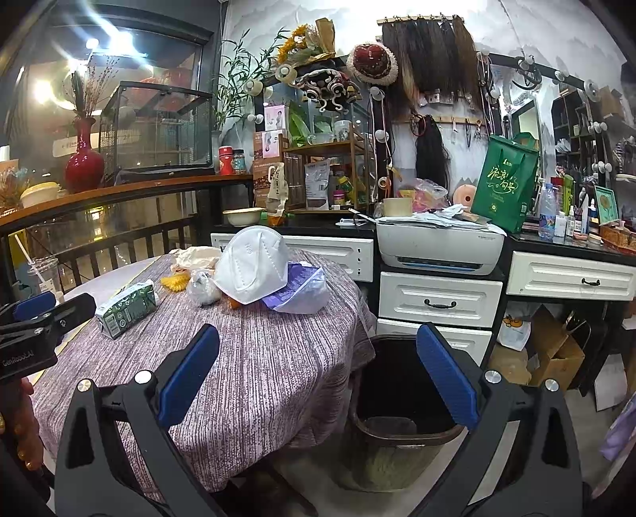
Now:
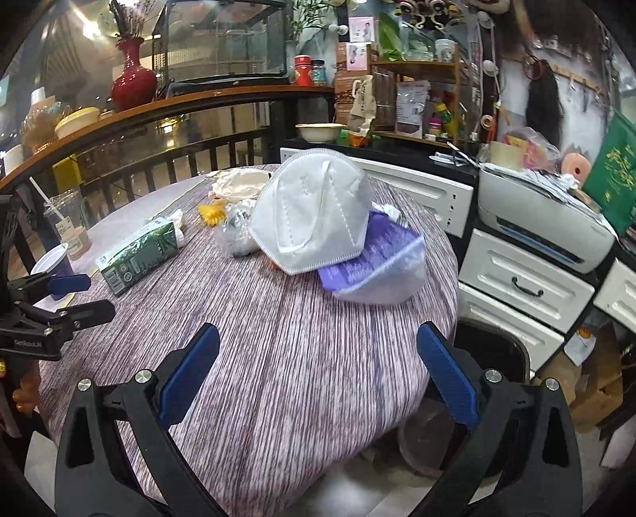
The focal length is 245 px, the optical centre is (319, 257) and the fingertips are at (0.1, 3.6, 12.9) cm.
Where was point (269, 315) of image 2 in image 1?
[236, 331]
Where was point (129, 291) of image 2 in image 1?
[123, 334]
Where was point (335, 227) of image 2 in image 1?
[269, 270]
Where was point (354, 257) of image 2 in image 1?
[282, 288]
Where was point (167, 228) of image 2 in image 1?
[149, 288]
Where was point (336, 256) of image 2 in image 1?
[272, 289]
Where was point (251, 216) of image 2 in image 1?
[214, 274]
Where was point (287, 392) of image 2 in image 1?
[259, 362]
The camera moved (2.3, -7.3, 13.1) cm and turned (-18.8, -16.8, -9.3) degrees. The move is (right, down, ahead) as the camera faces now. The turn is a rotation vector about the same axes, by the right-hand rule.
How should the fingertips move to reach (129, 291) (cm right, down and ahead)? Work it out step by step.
In image 1: (123, 334)
Lens distortion: too large to triangulate
Estimated depth ~ 23.9 cm
Right of the camera ~ -24.0 cm
Down from the camera ~ 4.3 cm
Offset = (right, down, depth) - fingertips = (-24.0, 4.3, 23.9) - (0.1, 3.6, 12.9) = (-24.1, 0.7, 11.0) cm
Between the fingers? no
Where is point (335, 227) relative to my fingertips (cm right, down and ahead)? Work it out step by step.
In image 1: (269, 270)
Lens distortion: small
Without the rotation = (269, 270) rotated by (18.8, 16.8, 9.3) degrees = (347, 185)
Parallax in y = 185 - 227 = -42 px
Pixels from centre = 185 - 257 = -72 px
Depth = (focal length * move down - pixels from centre * move ahead) / parallax = (245 * (-7.3) - (-72) * 13.1) / (-42) = (-1788.5 - (-943.2)) / (-42) = -845.3 / (-42) = 20.1 cm
Right of the camera = (x - centre x) * depth / focal length = (335 - 319) * 20.1 / 245 = 1.3 cm
Down from the camera = (y - centre y) * depth / focal length = (227 - 257) * 20.1 / 245 = -2.5 cm
Offset = (right, down, depth) - fingertips = (1.3, -2.5, 20.1) - (0.1, 3.6, 12.9) = (1.2, -6.1, 7.2) cm
Between the fingers? no
